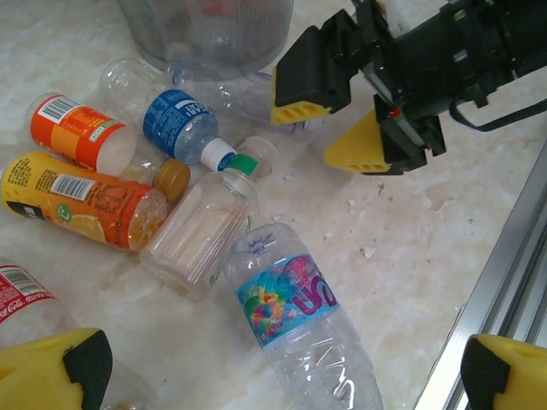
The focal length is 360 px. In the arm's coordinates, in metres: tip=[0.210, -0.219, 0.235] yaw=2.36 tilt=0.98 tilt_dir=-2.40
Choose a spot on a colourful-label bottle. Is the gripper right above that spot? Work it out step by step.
Colourful-label bottle: pixel (289, 302)
Going straight down, the gripper lands at: (265, 398)
Error right in the picture ~ 0.014 m
Error up in the picture ~ 0.057 m
Picture right, in the arm's axes = (cos(yaw), sin(yaw)) = (cos(2.36), sin(2.36)) = (-0.710, 0.704)
Picture up, in the arm's axes = (-sin(yaw), cos(yaw)) = (-0.704, -0.710)
Move = error right * picture right + error up * picture up = 0.014 * (-0.710, 0.704) + 0.057 * (-0.704, -0.710) = (-0.050, -0.031) m
Goal = tip + move = (0.210, -0.219) + (-0.050, -0.031) = (0.160, -0.250) m
Length of the move = sqrt((-0.050)**2 + (-0.031)**2) = 0.059 m
Lined up (within 0.02 m)? 0.059 >= 0.02, so no
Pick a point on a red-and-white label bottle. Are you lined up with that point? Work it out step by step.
Red-and-white label bottle: pixel (20, 296)
Going straight down, the gripper lands at: (265, 398)
Error right in the picture ~ -0.182 m
Error up in the picture ~ 0.060 m
Picture right, in the arm's axes = (cos(yaw), sin(yaw)) = (cos(2.36), sin(2.36)) = (-0.710, 0.704)
Picture up, in the arm's axes = (-sin(yaw), cos(yaw)) = (-0.704, -0.710)
Move = error right * picture right + error up * picture up = -0.182 * (-0.710, 0.704) + 0.060 * (-0.704, -0.710) = (0.087, -0.171) m
Goal = tip + move = (0.210, -0.219) + (0.087, -0.171) = (0.297, -0.390) m
Length of the move = sqrt(0.087**2 + (-0.171)**2) = 0.192 m
Lined up (within 0.02 m)? 0.192 >= 0.02, so no
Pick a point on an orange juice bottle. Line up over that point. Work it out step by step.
Orange juice bottle: pixel (82, 203)
Going straight down, the gripper lands at: (265, 398)
Error right in the picture ~ -0.158 m
Error up in the picture ~ 0.138 m
Picture right, in the arm's axes = (cos(yaw), sin(yaw)) = (cos(2.36), sin(2.36)) = (-0.710, 0.704)
Picture up, in the arm's axes = (-sin(yaw), cos(yaw)) = (-0.704, -0.710)
Move = error right * picture right + error up * picture up = -0.158 * (-0.710, 0.704) + 0.138 * (-0.704, -0.710) = (0.015, -0.209) m
Goal = tip + move = (0.210, -0.219) + (0.015, -0.209) = (0.225, -0.428) m
Length of the move = sqrt(0.015**2 + (-0.209)**2) = 0.210 m
Lined up before the move (within 0.02 m)? 0.210 >= 0.02, so no
